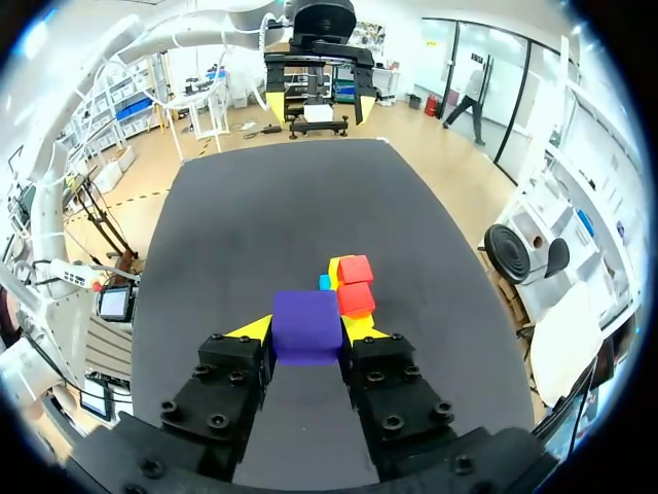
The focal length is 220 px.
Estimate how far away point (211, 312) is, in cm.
29.5
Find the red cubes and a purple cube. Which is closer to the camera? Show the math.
Red cubes: pixel (357, 296), depth ≈ 19.9 cm
Purple cube: pixel (306, 320), depth ≈ 8.6 cm
Depths: 8.6 < 19.9
Answer: purple cube
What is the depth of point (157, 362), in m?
0.228
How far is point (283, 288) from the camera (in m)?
0.329
